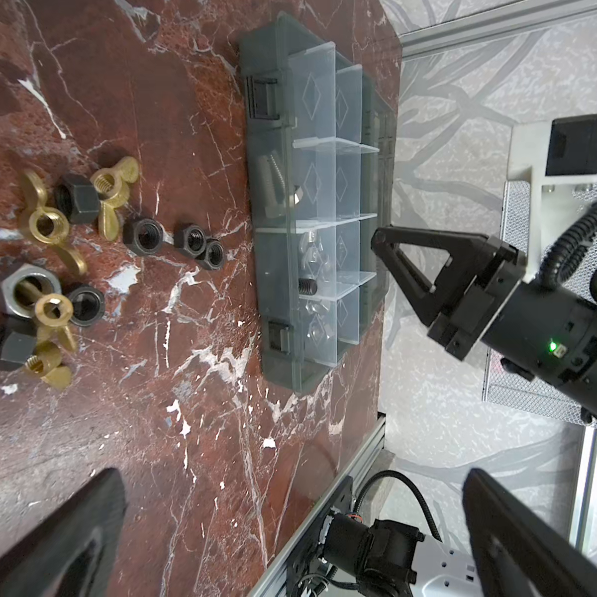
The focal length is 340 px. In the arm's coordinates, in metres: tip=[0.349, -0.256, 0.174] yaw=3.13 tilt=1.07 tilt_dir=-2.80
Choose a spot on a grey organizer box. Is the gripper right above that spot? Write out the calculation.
Grey organizer box: pixel (320, 121)
Where the gripper would land: (42, 380)
Error right in the picture ~ 0.224 m
Error up in the picture ~ 0.169 m
Picture right, in the arm's axes = (cos(yaw), sin(yaw)) = (cos(3.13), sin(3.13)) = (-1.000, 0.012)
Picture up, in the arm's axes = (-sin(yaw), cos(yaw)) = (-0.012, -1.000)
Move = error right * picture right + error up * picture up = 0.224 * (-1.000, 0.012) + 0.169 * (-0.012, -1.000) = (-0.226, -0.166) m
New position = tip + move = (0.349, -0.256) + (-0.226, -0.166) = (0.123, -0.422) m
Length of the move = sqrt((-0.226)**2 + (-0.166)**2) = 0.280 m
Lined up (within 0.02 m)? 0.280 >= 0.02, so no
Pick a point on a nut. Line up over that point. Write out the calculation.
Nut: pixel (11, 341)
Where the gripper would land: (42, 380)
Error right in the picture ~ -0.014 m
Error up in the picture ~ 0.025 m
Picture right, in the arm's axes = (cos(yaw), sin(yaw)) = (cos(3.13), sin(3.13)) = (-1.000, 0.012)
Picture up, in the arm's axes = (-sin(yaw), cos(yaw)) = (-0.012, -1.000)
Move = error right * picture right + error up * picture up = -0.014 * (-1.000, 0.012) + 0.025 * (-0.012, -1.000) = (0.014, -0.025) m
New position = tip + move = (0.349, -0.256) + (0.014, -0.025) = (0.363, -0.281) m
Length of the move = sqrt(0.014**2 + (-0.025)**2) = 0.029 m
Lined up to begin with (within 0.02 m)? 0.029 >= 0.02, so no
